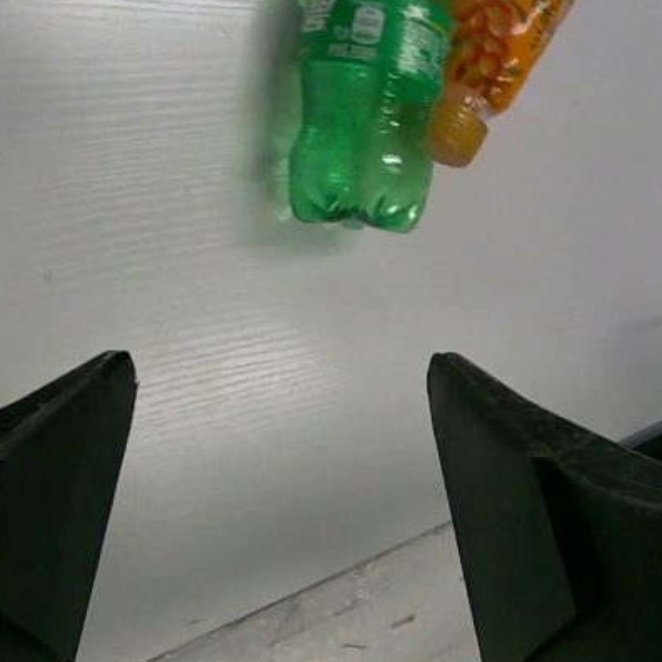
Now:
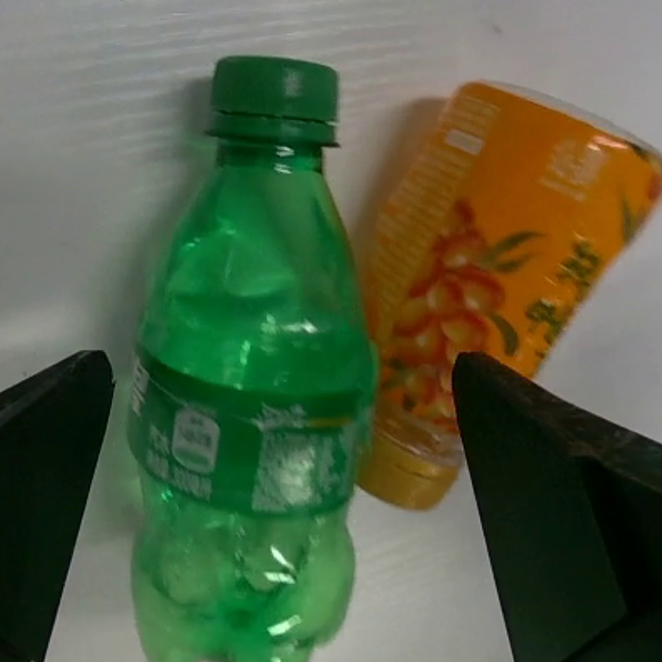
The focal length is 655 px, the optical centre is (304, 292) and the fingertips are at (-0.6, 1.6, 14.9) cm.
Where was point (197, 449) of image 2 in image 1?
[369, 30]
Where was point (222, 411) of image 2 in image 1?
[387, 4]
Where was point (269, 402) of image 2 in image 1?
[411, 1]
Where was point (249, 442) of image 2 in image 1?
[399, 25]
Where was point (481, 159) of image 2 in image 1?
out of view
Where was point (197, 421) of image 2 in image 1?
[370, 12]
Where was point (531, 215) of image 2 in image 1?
out of view
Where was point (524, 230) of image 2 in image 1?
out of view
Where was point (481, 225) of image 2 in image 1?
out of view
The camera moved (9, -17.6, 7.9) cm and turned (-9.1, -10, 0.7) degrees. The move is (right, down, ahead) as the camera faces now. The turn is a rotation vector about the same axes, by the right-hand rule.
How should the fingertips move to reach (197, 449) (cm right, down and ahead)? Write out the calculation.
In image 1: (369, 30)
Lens distortion: small
With the camera's turn undone = (369, 30) rotated by (9.1, 10, -0.7) degrees = (494, -114)
Parallax in y = -114 - 449 = -563 px
Pixels from centre = -114 - 292 = -406 px
Depth = (focal length × move down - pixels from centre × move ahead) / parallax = (655 × (-17.6) - (-406) × 7.9) / (-563) = (-11528 - (-3207.4)) / (-563) = -8320.6 / (-563) = 14.8 cm
Right of the camera = (x - centre x) × depth / focal length = (197 - 304) × 14.8 / 655 = -2.4 cm
Down from the camera = (y - centre y) × depth / focal length = (449 - 292) × 14.8 / 655 = 3.5 cm
Offset = (right, down, depth) - fingertips = (-2.4, 3.5, 14.8) - (-0.6, 1.6, 14.9) = (-1.8, 1.9, -0.1) cm
Between the fingers? yes
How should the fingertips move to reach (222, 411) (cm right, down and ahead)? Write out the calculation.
In image 1: (387, 4)
Lens distortion: small
With the camera's turn undone = (387, 4) rotated by (9.1, 10, -0.7) degrees = (516, -148)
Parallax in y = -148 - 411 = -559 px
Pixels from centre = -148 - 292 = -440 px
Depth = (focal length × move down - pixels from centre × move ahead) / parallax = (655 × (-17.6) - (-440) × 7.9) / (-559) = (-11528 - (-3476)) / (-559) = -8052 / (-559) = 14.4 cm
Right of the camera = (x - centre x) × depth / focal length = (222 - 304) × 14.4 / 655 = -1.8 cm
Down from the camera = (y - centre y) × depth / focal length = (411 - 292) × 14.4 / 655 = 2.6 cm
Offset = (right, down, depth) - fingertips = (-1.8, 2.6, 14.4) - (-0.6, 1.6, 14.9) = (-1.2, 1.0, -0.5) cm
Between the fingers? yes
